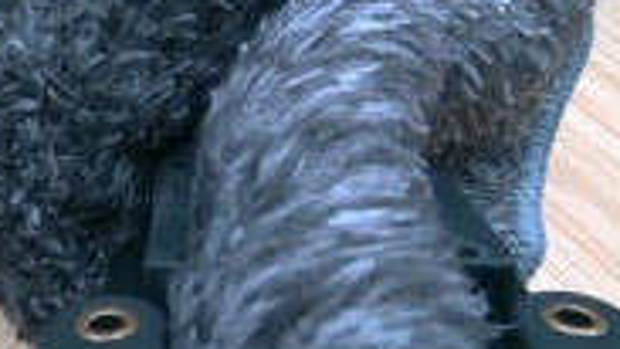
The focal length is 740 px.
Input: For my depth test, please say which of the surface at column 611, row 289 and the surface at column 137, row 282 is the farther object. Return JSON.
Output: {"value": "surface at column 611, row 289"}
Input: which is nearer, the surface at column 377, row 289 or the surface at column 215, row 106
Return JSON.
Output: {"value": "surface at column 377, row 289"}
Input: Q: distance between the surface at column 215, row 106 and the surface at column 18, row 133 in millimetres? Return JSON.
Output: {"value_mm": 26}
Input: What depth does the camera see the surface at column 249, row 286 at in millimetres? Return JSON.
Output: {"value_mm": 72}
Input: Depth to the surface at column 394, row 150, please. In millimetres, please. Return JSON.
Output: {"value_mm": 82}
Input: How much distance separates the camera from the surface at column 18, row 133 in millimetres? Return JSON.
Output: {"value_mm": 92}
